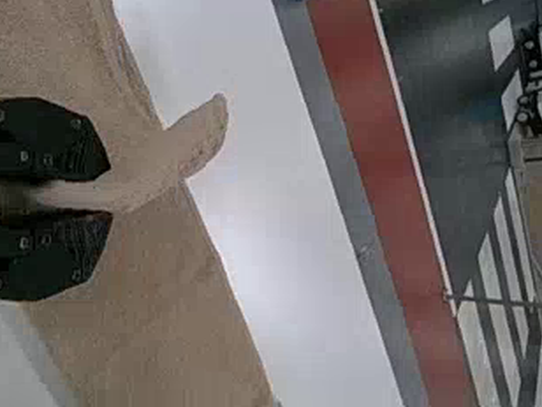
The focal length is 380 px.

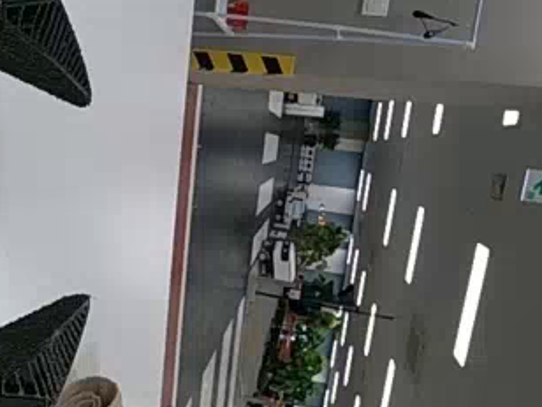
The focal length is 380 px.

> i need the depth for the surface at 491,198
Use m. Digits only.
3.84
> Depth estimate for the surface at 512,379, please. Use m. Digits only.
3.13
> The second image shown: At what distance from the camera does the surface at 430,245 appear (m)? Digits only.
5.69
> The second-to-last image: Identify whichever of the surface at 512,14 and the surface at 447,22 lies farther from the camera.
surface at 512,14
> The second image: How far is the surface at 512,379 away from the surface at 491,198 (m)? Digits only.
1.61
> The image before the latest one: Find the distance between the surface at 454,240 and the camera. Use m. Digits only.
3.70
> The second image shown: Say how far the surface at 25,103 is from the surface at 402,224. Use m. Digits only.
7.76
